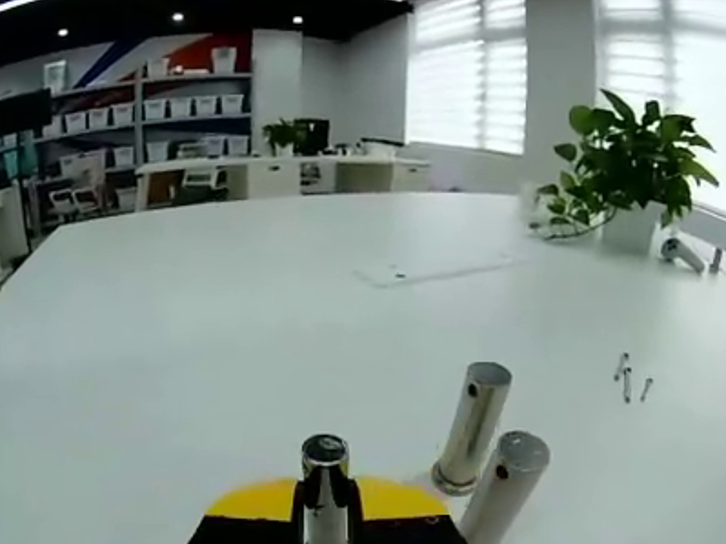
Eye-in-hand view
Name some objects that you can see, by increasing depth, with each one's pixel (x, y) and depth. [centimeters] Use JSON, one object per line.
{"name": "white desk", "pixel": [248, 177], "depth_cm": 271.8}
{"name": "green potted plant", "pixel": [284, 137], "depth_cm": 313.7}
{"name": "white storage bin", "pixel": [121, 113], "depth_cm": 396.4}
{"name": "white storage bin", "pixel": [153, 110], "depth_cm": 411.8}
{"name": "white storage bin", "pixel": [124, 155], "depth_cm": 419.1}
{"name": "white storage bin", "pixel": [222, 59], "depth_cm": 420.6}
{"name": "white storage bin", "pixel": [182, 106], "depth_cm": 424.6}
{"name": "white storage bin", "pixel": [157, 151], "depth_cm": 435.9}
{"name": "white storage bin", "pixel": [230, 104], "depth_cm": 447.9}
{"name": "white storage bin", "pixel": [237, 146], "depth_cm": 475.6}

